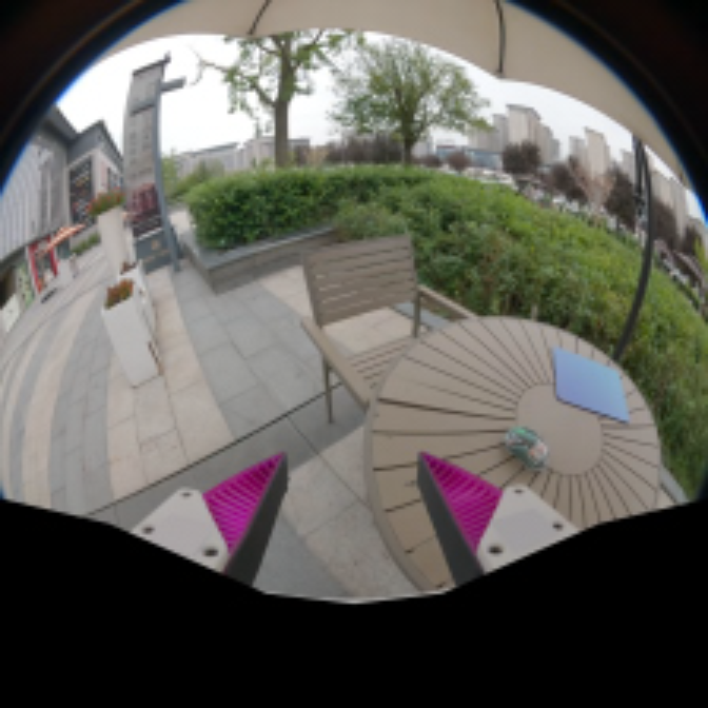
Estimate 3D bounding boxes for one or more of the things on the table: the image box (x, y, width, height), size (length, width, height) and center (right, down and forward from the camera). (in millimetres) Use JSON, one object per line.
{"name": "small green packet", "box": [506, 427, 44, 41], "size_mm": [94, 50, 28], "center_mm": [301, 164, 391]}

